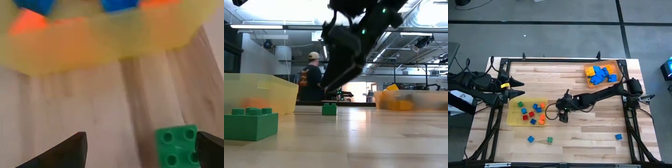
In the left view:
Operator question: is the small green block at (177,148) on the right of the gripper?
yes

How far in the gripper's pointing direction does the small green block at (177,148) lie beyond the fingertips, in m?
Estimated 0.028 m.

